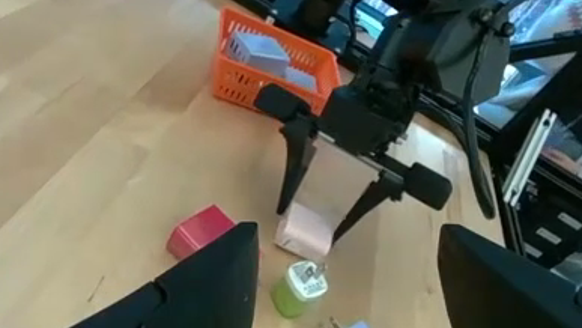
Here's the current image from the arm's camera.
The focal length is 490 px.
Measure how far pixel (501, 226) and pixel (68, 98) are from each other. (in meters) Digits only.
0.561
Quick one: pixel (181, 51) or pixel (68, 98), which is farther out from the camera?
pixel (181, 51)
What depth does the camera see pixel (403, 60) at, in meters? Digits only.
0.390
Find the depth of pixel (74, 270). (in meters) Digits only.
0.338
